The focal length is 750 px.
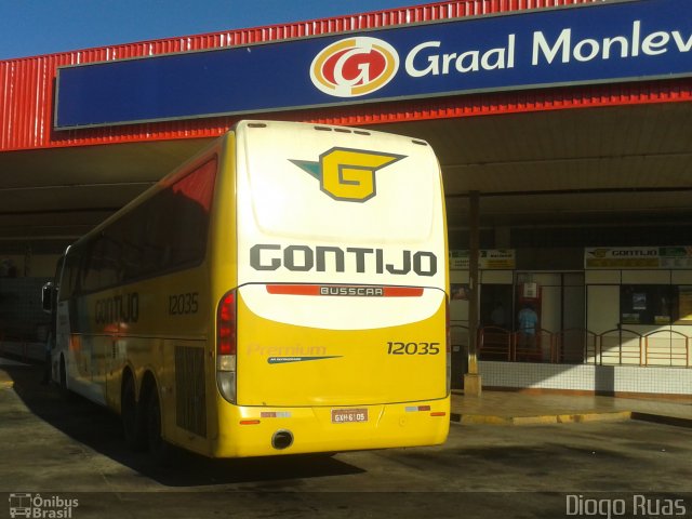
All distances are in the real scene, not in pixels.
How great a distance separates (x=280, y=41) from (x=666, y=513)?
31.9ft

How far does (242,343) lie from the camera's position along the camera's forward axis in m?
6.86

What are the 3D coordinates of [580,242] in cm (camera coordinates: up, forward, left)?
(47, 2125, -659)

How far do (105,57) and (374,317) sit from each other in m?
9.93

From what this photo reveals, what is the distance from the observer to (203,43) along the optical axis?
13.9m

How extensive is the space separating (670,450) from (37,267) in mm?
27097

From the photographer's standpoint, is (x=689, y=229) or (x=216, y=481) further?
(x=689, y=229)

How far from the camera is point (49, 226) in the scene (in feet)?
89.2

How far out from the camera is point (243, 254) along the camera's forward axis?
6.90 metres

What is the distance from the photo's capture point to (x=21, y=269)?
104ft

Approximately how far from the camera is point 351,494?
727cm

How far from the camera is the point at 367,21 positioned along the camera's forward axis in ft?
42.4

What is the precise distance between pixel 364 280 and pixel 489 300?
1460 cm

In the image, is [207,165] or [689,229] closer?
[207,165]

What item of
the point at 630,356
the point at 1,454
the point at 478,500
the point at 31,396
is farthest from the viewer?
the point at 630,356

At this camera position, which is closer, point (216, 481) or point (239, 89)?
point (216, 481)

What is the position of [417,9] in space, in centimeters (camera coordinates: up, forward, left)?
(423, 1275, -121)

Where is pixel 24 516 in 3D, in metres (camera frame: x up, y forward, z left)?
(-2.15, 6.32, 2.69)

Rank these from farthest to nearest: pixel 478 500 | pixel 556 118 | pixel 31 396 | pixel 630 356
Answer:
pixel 630 356, pixel 31 396, pixel 556 118, pixel 478 500

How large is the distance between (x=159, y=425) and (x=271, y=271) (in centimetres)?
286

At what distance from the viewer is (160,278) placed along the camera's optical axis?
8523 millimetres

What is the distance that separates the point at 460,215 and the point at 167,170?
9022 millimetres

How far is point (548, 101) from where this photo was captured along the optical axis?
11.5 metres
